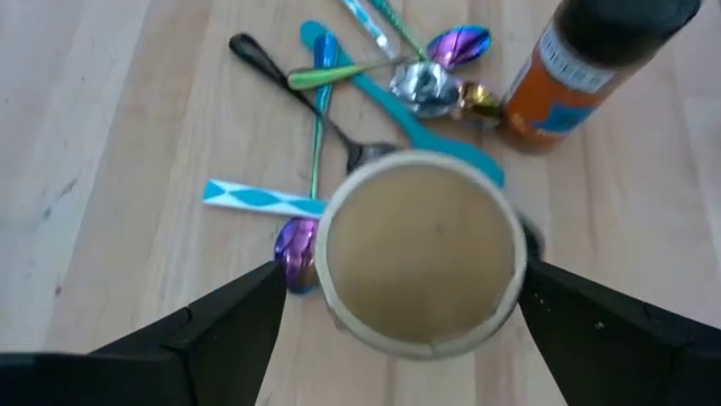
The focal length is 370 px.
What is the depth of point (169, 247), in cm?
21.1
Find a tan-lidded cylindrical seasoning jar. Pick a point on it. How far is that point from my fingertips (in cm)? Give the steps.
Where the fingertips would meet: pixel (397, 270), depth ≈ 11.0 cm
Tan-lidded cylindrical seasoning jar: pixel (419, 250), depth ≈ 10.2 cm
Ahead = object depth - fingertip depth = 10.2 - 11.0 = -0.8 cm
Right of the fingertips ≈ 0.6 cm
Down from the fingertips ≈ -0.7 cm
Total distance = √(ahead² + right² + down²) = √((-0.8)² + 0.6² + (-0.7)²) = 1.2 cm
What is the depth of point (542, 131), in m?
0.197
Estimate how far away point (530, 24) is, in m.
0.256
